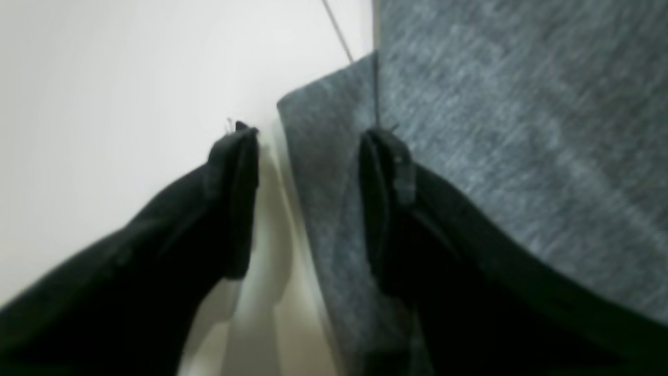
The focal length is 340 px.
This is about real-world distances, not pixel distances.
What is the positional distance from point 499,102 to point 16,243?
18.9cm

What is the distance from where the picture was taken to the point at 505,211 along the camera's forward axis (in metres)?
0.12

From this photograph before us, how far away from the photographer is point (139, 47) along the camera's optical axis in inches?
4.82

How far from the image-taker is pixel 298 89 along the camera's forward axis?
117 millimetres

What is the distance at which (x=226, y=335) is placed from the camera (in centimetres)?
12.0

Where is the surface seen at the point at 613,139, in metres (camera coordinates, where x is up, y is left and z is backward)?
(0.017, -0.095, -0.122)

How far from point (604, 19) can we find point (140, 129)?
6.65 inches

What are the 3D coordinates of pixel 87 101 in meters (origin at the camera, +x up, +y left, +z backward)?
(0.033, 0.094, -0.124)

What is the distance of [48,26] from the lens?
12.6 centimetres

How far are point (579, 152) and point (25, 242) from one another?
0.677 ft

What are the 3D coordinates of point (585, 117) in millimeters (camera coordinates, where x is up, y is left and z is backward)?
(24, -86, -122)

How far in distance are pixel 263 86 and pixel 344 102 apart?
0.097ft

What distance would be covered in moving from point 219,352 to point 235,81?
0.317 ft

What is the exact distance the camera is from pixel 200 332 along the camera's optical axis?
0.12 meters

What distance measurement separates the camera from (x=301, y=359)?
0.388 ft

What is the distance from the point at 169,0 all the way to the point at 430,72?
0.10 metres

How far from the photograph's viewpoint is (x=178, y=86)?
12.1 cm

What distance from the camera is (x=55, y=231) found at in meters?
0.12
